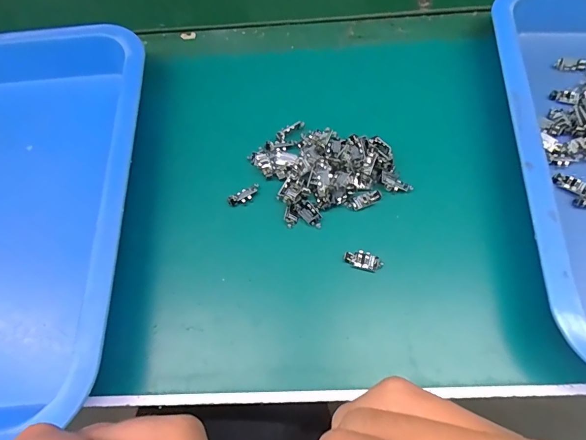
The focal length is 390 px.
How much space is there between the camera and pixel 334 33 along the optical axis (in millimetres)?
389

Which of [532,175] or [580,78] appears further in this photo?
[580,78]

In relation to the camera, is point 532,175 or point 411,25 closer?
point 532,175

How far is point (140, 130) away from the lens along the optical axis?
30.5 cm

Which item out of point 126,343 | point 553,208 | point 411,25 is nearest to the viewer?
point 553,208

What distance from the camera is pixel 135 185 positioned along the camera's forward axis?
286 mm

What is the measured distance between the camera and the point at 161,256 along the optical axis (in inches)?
11.74

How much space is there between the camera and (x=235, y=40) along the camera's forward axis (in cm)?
38.5

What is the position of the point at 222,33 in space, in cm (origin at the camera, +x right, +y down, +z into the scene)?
(-7.2, -19.2, 39.8)

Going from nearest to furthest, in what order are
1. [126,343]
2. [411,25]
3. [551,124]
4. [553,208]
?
[553,208] → [126,343] → [551,124] → [411,25]

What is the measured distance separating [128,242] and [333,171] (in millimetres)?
158

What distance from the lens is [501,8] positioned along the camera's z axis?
33.3 cm

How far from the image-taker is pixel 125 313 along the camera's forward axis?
270 millimetres

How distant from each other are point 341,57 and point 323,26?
37 mm

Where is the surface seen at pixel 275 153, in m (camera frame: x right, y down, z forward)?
(-0.014, -0.054, 0.315)

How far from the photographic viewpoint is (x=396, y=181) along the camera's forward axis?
0.302 m

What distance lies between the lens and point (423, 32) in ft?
1.270

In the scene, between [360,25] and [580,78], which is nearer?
[580,78]

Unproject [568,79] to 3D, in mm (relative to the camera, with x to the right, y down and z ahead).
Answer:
(239, -122, 335)

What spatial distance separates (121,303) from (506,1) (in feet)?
1.301

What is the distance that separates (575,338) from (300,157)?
0.213 meters

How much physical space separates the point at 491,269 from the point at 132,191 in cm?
27.5
